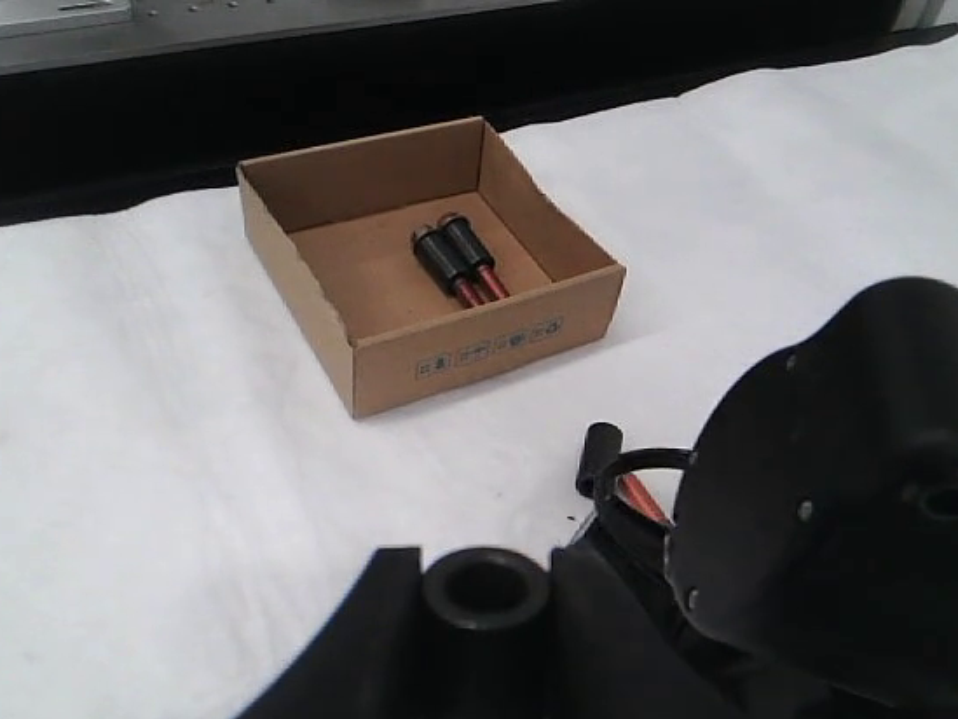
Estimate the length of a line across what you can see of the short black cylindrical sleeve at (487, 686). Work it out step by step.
True size ≈ 1.5 cm
Endpoints: (423, 685), (545, 687)
Size in the image = √((545 − 423)² + (687 − 685)²) = 122 px
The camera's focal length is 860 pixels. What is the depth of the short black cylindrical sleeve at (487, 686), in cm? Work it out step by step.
Distance from the camera = focal length × true size ÷ size in the image = 860 × 1.5 ÷ 122 = 10.6 cm
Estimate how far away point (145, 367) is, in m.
0.42
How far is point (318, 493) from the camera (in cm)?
38.4
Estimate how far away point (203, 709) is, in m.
0.32
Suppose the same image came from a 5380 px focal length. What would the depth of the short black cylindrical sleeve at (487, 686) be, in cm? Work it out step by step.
Distance from the camera = focal length × true size ÷ size in the image = 5380 × 1.5 ÷ 122 = 66.1 cm
